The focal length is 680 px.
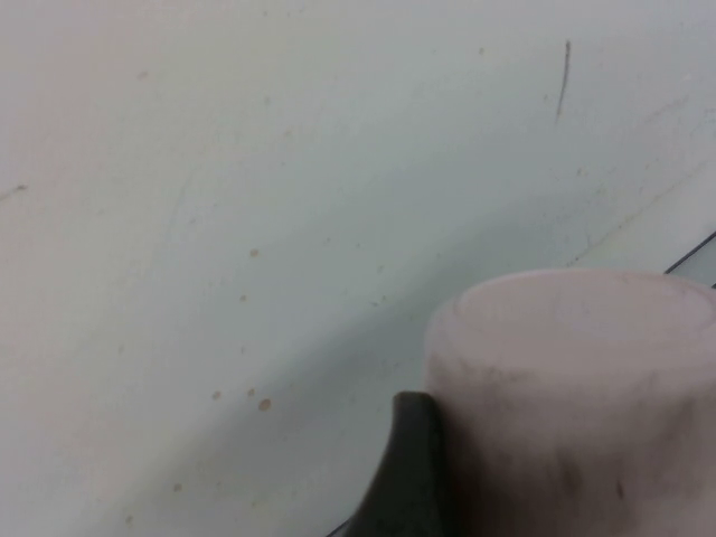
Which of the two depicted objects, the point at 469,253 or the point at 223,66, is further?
the point at 469,253

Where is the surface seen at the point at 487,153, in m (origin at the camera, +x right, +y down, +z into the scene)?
(0.043, -0.042, 0.232)

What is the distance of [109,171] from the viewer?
0.548ft

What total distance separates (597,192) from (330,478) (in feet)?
0.527

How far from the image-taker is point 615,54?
24.2cm

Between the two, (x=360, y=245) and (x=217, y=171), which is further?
(x=360, y=245)

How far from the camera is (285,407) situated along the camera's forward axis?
24.5 cm

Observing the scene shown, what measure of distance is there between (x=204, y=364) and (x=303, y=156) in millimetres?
73

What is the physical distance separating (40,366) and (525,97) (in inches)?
6.69

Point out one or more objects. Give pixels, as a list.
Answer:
- pink cup (575, 392)

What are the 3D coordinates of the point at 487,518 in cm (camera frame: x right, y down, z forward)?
(1.4, 2.8, 7.8)

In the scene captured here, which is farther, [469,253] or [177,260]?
[469,253]

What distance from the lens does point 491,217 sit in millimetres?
251

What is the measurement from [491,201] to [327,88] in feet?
0.280

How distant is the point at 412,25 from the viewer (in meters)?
0.191

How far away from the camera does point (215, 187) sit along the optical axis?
184 mm

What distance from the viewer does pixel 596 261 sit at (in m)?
0.304

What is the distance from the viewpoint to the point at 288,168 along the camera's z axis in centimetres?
19.3
